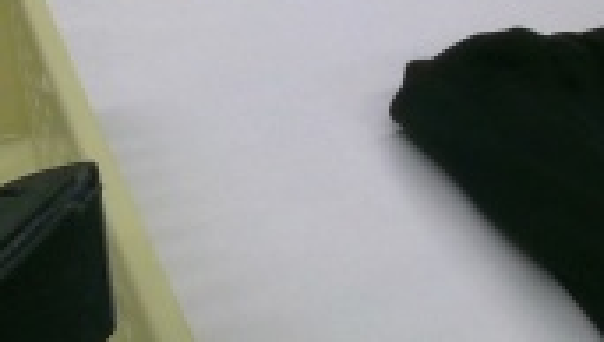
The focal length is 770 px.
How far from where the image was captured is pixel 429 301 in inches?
9.24

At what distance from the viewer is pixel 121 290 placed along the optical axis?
0.480ft

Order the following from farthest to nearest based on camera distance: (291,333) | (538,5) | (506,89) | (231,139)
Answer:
(538,5) > (231,139) > (506,89) > (291,333)

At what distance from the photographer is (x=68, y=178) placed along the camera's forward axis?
3.55 inches

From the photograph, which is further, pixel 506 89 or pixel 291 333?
pixel 506 89

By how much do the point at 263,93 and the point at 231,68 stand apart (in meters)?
0.024

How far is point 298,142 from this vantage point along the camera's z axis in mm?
297

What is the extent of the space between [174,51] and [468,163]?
6.03 inches

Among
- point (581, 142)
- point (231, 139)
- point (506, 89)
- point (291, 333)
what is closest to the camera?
point (291, 333)

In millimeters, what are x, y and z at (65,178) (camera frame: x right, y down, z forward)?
(-27, 1, 90)

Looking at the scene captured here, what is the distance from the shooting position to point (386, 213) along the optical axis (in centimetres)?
26.6

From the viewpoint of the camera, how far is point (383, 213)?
0.266m

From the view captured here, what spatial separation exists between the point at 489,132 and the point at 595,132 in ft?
0.128

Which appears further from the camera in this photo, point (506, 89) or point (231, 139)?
point (231, 139)

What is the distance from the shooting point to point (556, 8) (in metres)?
0.386

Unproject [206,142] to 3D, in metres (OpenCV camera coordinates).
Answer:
(-0.036, -0.011, 0.297)

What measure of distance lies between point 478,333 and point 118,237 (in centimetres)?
12.6

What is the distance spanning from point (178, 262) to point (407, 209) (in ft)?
0.261

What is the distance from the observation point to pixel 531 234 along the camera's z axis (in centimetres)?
24.0

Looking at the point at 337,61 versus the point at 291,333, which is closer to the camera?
the point at 291,333

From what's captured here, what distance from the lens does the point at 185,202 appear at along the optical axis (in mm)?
271

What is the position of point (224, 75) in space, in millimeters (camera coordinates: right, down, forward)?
(-33, -41, 334)

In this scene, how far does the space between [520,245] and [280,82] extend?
13.4cm
